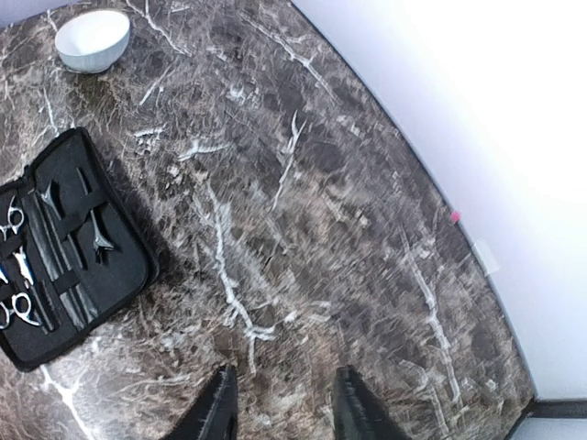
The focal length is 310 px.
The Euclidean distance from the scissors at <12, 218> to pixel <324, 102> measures 19.0 inches.
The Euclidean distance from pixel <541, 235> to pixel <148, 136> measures 23.0 inches.
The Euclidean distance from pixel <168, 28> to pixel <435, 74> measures 18.4 inches.
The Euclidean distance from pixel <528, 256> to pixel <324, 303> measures 13.7 inches.
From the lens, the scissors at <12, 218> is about 10.9 inches away.
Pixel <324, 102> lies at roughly 19.2 inches from the camera.
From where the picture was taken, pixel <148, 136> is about 14.8 inches away.
